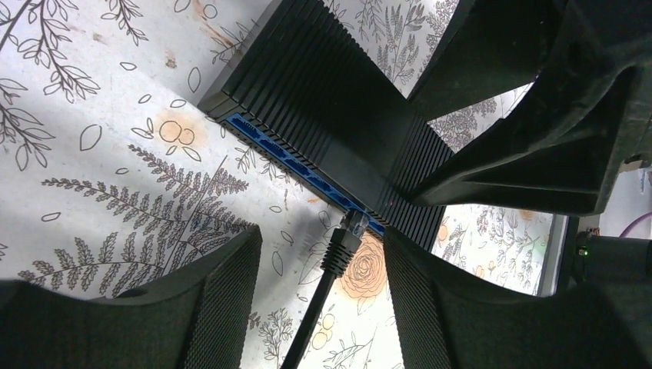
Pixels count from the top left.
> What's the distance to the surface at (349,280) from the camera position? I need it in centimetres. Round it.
19 cm
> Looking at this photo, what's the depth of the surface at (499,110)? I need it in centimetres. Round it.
30 cm
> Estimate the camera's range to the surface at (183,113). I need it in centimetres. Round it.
14 cm
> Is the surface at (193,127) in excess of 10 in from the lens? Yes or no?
no
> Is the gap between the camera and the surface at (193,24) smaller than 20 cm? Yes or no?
yes
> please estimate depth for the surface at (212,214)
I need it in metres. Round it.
0.14 m
